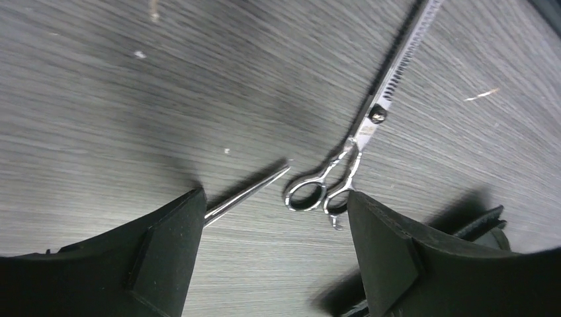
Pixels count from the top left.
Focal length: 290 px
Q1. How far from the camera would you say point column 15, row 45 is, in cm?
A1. ~8.7 cm

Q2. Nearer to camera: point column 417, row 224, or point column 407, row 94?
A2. point column 417, row 224

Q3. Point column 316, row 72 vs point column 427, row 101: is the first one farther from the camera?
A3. no

